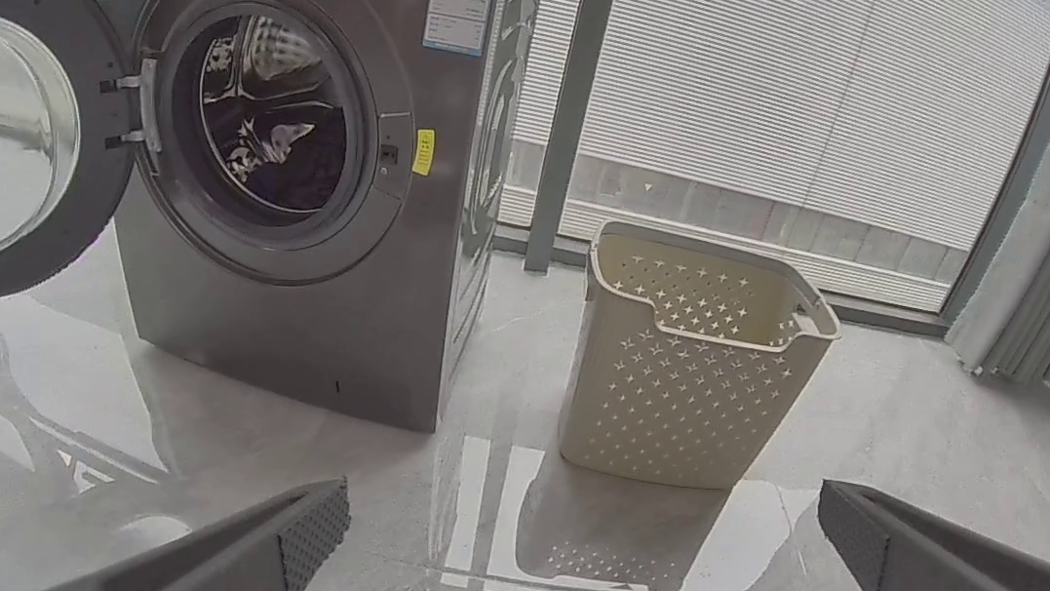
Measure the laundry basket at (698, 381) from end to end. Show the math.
Physical size ≈ 41.6 cm
Opposite edges: (680, 485), (723, 245)
Size in pixels = sqrt((723 - 680)^2 + (485 - 245)^2) = 244 px
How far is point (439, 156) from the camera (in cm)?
57.3
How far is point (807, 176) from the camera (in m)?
1.36
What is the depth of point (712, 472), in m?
0.77
